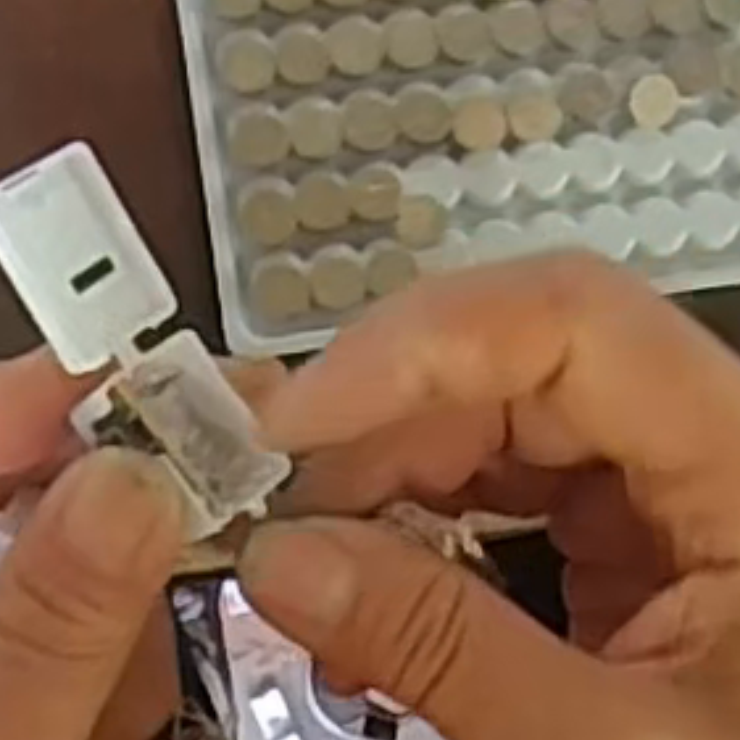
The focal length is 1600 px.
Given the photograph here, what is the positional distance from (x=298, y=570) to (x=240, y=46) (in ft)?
0.482

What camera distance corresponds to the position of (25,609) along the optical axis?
0.709 ft

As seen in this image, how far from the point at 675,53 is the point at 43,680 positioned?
19.9 cm

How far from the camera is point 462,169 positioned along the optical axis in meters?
0.335

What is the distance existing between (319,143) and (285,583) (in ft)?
0.445

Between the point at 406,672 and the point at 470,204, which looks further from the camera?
the point at 470,204

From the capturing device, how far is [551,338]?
0.200 m

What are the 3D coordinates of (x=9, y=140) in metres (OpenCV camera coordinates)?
(-0.077, -0.049, 0.339)

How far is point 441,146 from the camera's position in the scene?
335mm

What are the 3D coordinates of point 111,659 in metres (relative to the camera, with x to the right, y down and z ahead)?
(-0.035, 0.039, 0.220)

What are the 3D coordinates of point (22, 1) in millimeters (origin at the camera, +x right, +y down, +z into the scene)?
(-75, -80, 342)

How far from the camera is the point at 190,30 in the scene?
331 millimetres

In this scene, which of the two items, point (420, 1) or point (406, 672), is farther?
point (420, 1)

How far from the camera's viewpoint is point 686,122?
340 millimetres

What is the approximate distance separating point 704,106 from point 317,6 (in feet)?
0.283

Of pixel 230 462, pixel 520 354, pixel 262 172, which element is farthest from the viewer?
pixel 262 172

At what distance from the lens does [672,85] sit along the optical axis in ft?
1.101

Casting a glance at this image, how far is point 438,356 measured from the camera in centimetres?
20.1

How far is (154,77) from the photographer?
342 millimetres

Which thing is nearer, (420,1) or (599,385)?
(599,385)

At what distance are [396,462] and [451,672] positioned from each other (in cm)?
3.2

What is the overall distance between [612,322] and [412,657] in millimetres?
53

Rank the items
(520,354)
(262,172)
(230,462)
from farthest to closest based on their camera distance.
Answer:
1. (262,172)
2. (230,462)
3. (520,354)
